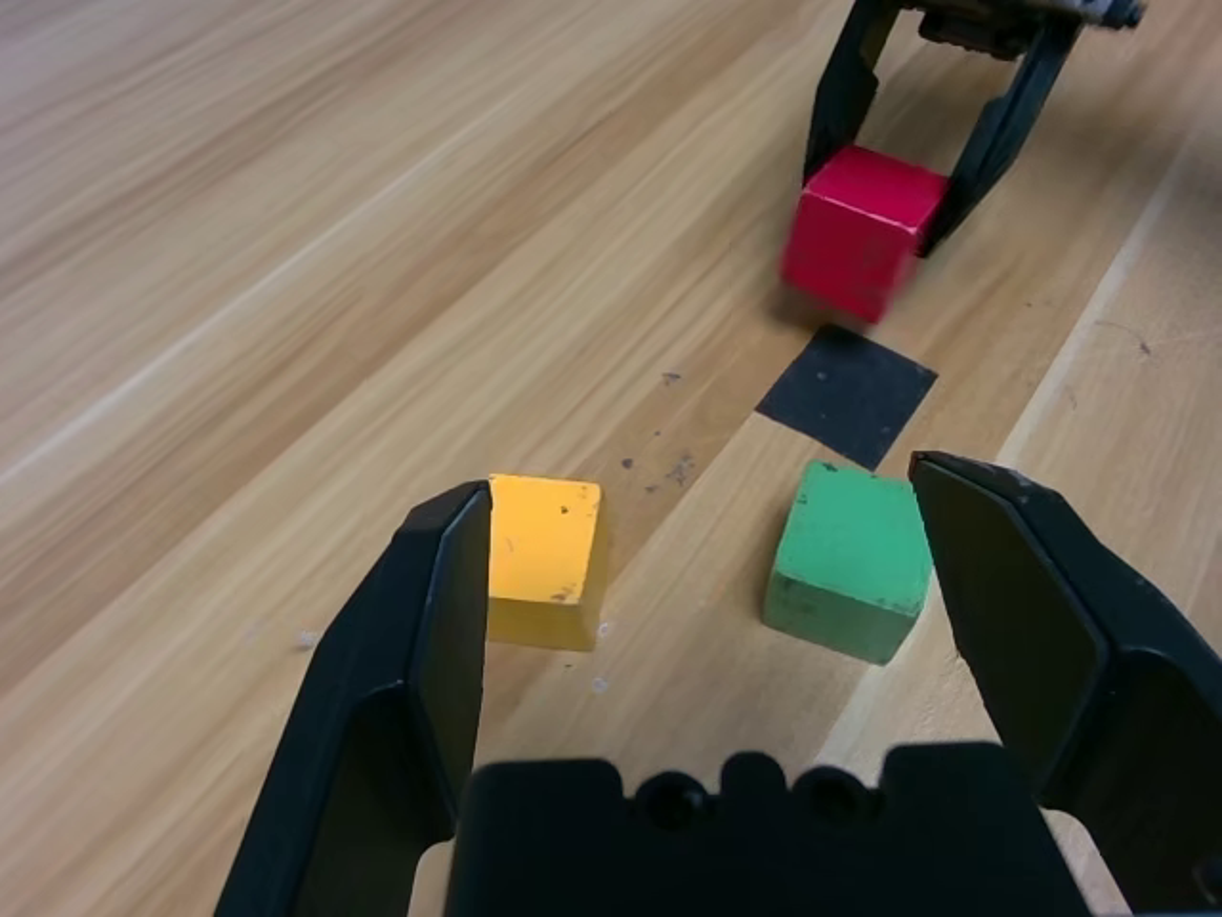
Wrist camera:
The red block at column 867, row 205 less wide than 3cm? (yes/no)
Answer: no
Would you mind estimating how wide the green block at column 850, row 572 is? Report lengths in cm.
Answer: 4.0
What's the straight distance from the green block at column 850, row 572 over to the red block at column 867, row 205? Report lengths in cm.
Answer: 12.2
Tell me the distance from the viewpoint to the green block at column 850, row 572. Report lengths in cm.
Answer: 20.6
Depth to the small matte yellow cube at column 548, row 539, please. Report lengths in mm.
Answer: 219
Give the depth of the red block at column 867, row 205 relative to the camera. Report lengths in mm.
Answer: 245
